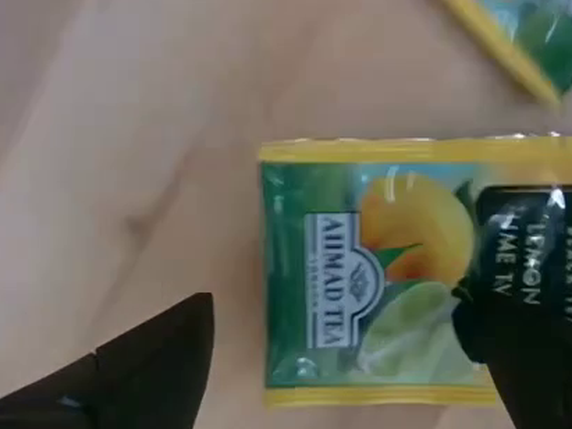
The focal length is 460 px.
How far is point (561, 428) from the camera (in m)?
0.08
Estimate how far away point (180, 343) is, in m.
0.08
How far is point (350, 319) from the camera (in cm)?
10.7
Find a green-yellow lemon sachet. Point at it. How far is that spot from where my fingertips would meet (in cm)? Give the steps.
Where the fingertips would meet: at (359, 319), depth ≈ 10.9 cm
Green-yellow lemon sachet: at (411, 220), depth ≈ 10.4 cm
Ahead = object depth - fingertip depth = 10.4 - 10.9 = -0.5 cm
Right of the fingertips ≈ 1.1 cm
Down from the fingertips ≈ -2.3 cm
Total distance = sqrt(ahead^2 + right^2 + down^2) = sqrt((-0.5)^2 + 1.1^2 + (-2.3)^2) = 2.6 cm
